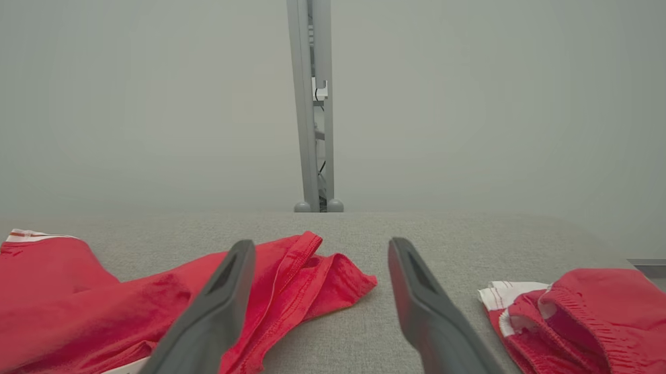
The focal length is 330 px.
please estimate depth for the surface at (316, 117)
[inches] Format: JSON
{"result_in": 28.0}
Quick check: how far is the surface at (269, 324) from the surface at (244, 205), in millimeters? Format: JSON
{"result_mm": 573}
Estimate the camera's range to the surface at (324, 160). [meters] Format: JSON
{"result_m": 0.751}
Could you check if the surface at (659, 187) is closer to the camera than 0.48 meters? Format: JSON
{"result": false}
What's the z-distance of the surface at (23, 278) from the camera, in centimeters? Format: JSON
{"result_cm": 28.7}
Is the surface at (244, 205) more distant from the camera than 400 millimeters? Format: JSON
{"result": true}
